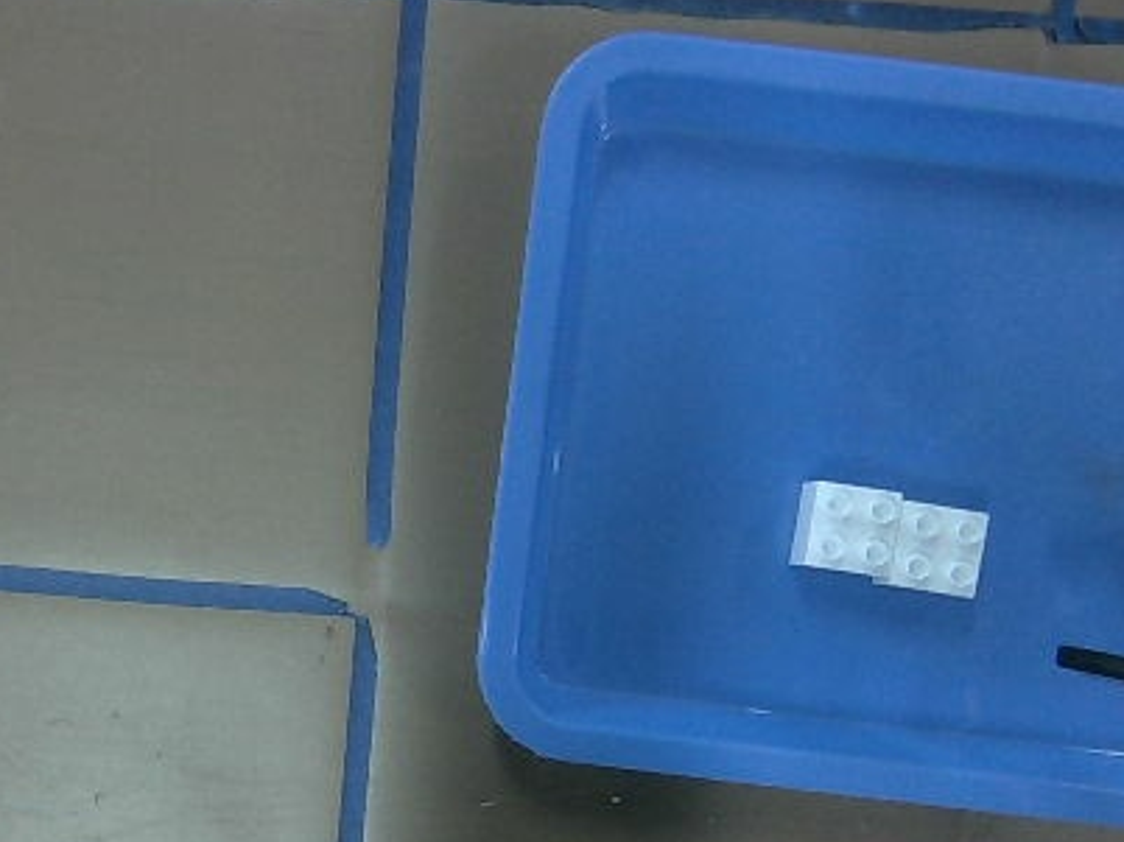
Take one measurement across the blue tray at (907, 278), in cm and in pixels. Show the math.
Real size ~ 26.4 cm
Opposite edges: (865, 792), (951, 67)
Size in the image = sqrt((951 - 865)**2 + (792 - 67)**2) = 730 px
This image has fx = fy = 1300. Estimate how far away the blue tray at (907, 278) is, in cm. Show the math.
Distance = focal length * real size / size in the image = 1300 * 26.4 / 730 = 47.0 cm
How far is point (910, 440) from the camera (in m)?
0.501
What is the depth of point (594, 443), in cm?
50.4
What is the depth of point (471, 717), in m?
0.512
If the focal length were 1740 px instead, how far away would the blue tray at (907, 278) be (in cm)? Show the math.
Distance = focal length * real size / size in the image = 1740 * 26.4 / 730 = 62.9 cm
